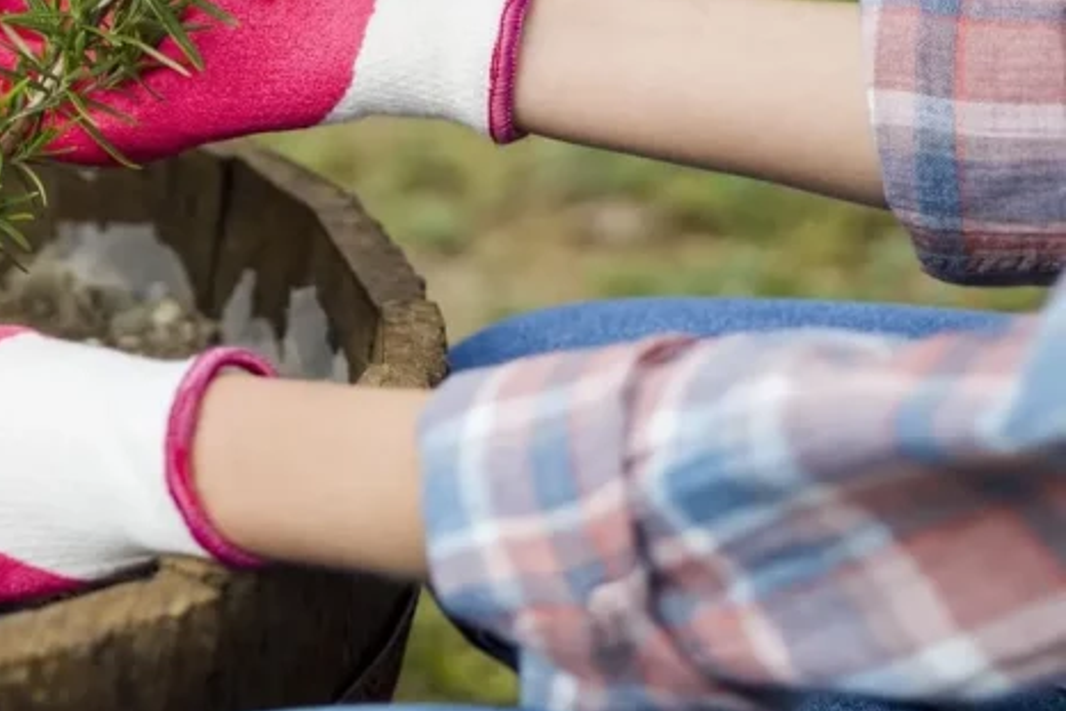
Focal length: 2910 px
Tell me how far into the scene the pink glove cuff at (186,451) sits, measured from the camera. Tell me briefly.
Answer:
Its depth is about 37.5 inches.
